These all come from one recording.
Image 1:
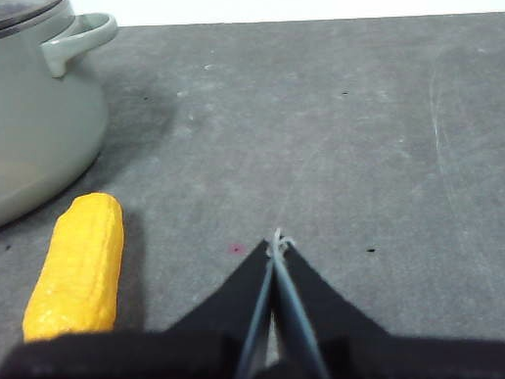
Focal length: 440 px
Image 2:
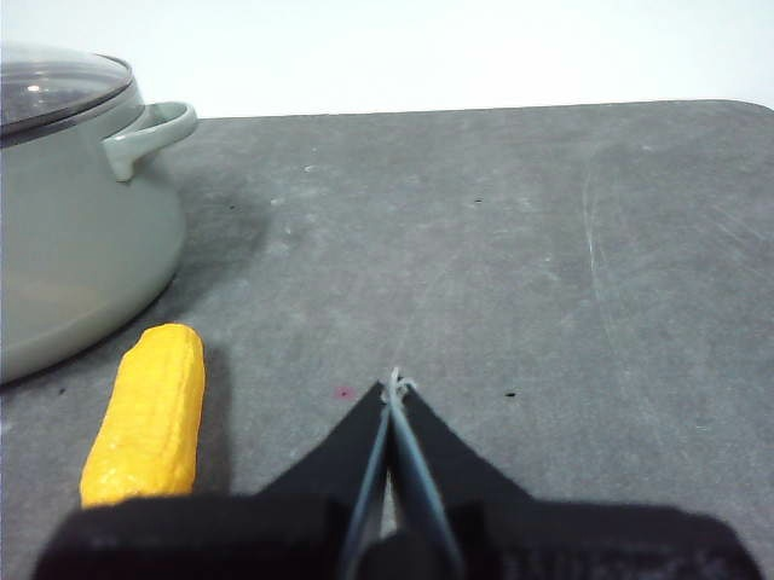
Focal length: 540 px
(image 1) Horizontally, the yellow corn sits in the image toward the left.
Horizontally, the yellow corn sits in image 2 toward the left.
